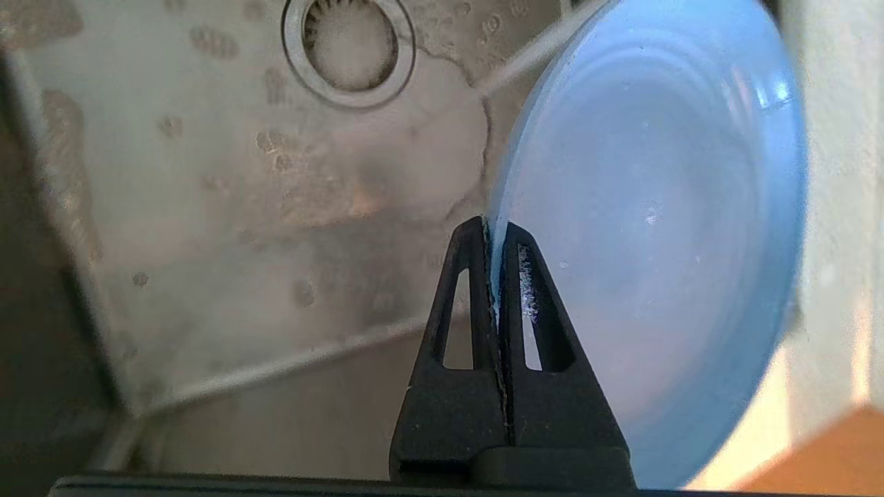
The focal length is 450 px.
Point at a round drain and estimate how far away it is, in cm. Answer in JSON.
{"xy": [348, 39], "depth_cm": 37.5}
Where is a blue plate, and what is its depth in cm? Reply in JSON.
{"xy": [655, 171], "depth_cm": 18.1}
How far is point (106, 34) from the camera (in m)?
0.303
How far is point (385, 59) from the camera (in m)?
0.390
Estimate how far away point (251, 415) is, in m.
0.346
